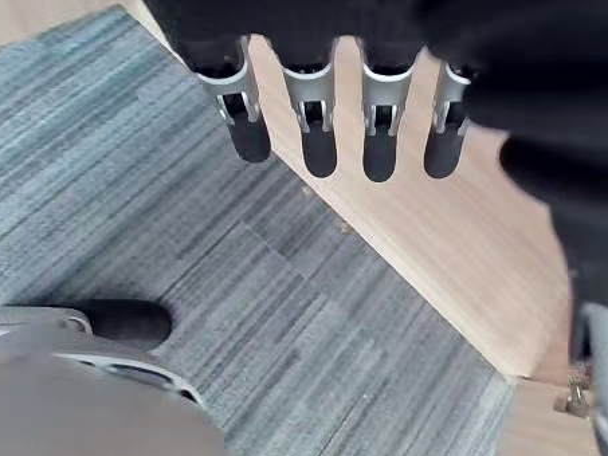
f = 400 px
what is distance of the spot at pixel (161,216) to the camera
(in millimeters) 602 mm
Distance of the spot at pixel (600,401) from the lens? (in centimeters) 5.5 cm
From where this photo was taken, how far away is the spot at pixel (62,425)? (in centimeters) 14.1 cm
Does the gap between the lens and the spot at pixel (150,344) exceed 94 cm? No
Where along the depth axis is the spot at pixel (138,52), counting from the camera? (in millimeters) 638 mm
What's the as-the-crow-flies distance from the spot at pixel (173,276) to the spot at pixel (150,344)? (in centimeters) 9.2 cm
